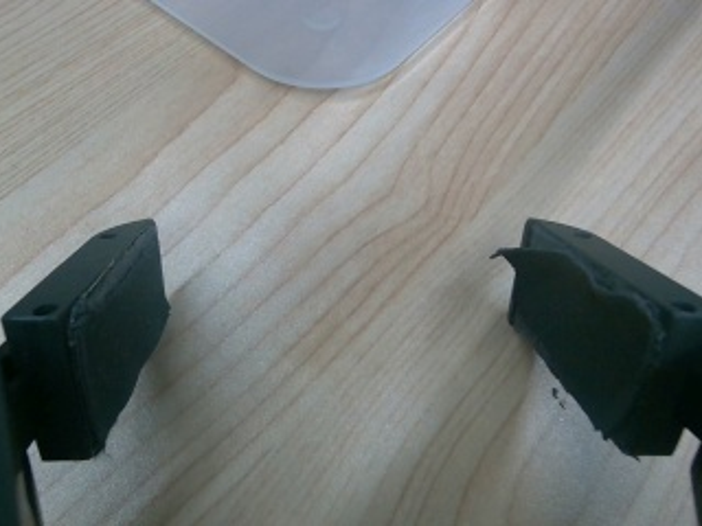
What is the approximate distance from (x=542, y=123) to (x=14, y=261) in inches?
5.58

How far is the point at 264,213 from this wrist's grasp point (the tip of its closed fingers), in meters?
0.021

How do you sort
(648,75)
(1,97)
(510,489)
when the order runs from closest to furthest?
(510,489), (1,97), (648,75)

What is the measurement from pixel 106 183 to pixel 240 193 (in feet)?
0.114

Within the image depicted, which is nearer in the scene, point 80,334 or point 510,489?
point 80,334

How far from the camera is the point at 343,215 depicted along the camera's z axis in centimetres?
11.9

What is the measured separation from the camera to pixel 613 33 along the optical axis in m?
0.151

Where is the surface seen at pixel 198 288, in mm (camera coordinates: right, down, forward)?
(-36, 6, 109)

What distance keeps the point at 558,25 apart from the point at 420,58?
0.151 ft

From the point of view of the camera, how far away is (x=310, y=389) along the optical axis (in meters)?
0.103

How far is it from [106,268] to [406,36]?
0.366ft

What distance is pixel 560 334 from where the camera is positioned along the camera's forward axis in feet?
0.291

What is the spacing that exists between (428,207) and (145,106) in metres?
0.082

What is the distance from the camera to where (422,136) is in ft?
0.429

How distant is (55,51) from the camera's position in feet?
0.431

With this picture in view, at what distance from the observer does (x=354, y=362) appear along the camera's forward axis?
0.106 meters

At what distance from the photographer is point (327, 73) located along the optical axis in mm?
134

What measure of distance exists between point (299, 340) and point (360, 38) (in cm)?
9.1

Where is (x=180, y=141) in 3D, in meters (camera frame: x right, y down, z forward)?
(-0.046, -0.033, 0.124)

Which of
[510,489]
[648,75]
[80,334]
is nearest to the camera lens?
[80,334]

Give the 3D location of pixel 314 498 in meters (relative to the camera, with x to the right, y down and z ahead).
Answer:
(-0.007, 0.048, 0.095)

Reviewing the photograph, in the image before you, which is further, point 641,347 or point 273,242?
point 273,242

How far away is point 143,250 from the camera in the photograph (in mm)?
84

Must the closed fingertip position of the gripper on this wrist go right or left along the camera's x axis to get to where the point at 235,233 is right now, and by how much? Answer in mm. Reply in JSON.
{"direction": "left", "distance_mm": 23}

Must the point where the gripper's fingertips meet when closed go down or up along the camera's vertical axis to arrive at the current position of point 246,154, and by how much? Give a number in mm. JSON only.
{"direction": "up", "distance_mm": 24}

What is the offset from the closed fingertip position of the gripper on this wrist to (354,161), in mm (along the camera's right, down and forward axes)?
(6, -22, 18)
